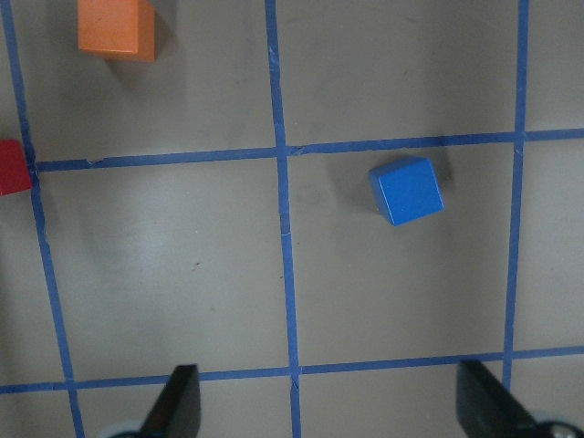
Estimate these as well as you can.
TCP-closest the red block at (15, 178) or the blue block at (404, 184) ... the blue block
